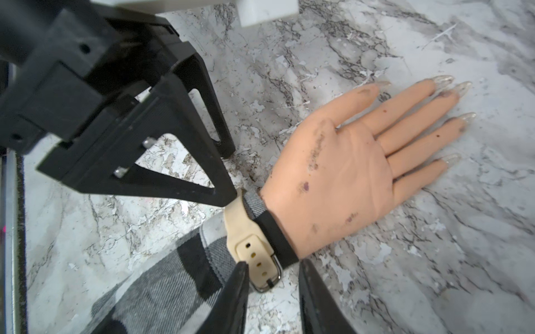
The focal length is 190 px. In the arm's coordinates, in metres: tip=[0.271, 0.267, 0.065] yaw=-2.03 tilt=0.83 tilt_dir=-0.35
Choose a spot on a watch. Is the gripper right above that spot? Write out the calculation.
Watch: at (239, 227)
Spot straight below the gripper: (271, 269)
Gap right in the image ~ -0.018 m
Gap up in the image ~ 0.021 m
Image right, in the arm's axes = (cos(yaw), sin(yaw)) = (cos(-2.03), sin(-2.03)) = (-0.443, -0.896)
Image up, in the arm's axes = (-sin(yaw), cos(yaw)) = (0.896, -0.443)
Move = gap right * image right + gap up * image up = -0.018 * (-0.443, -0.896) + 0.021 * (0.896, -0.443) = (0.027, 0.007) m
New position = tip + move = (0.271, 0.267) + (0.027, 0.007) = (0.298, 0.274) m
Distance to move = sqrt(0.027**2 + 0.007**2) = 0.028 m
Lined up (within 0.02 m)? 0.028 >= 0.02, so no
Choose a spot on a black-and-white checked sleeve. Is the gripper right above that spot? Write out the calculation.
Black-and-white checked sleeve: at (162, 289)
Spot straight below the gripper: (271, 269)
Gap right in the image ~ -0.060 m
Gap up in the image ~ -0.010 m
Image right, in the arm's axes = (cos(yaw), sin(yaw)) = (cos(-2.03), sin(-2.03)) = (-0.443, -0.896)
Image up, in the arm's axes = (-sin(yaw), cos(yaw)) = (0.896, -0.443)
Move = gap right * image right + gap up * image up = -0.060 * (-0.443, -0.896) + (-0.010) * (0.896, -0.443) = (0.018, 0.058) m
New position = tip + move = (0.271, 0.267) + (0.018, 0.058) = (0.289, 0.325) m
Distance to move = sqrt(0.018**2 + 0.058**2) = 0.061 m
Lined up (within 0.02 m)? 0.061 >= 0.02, so no
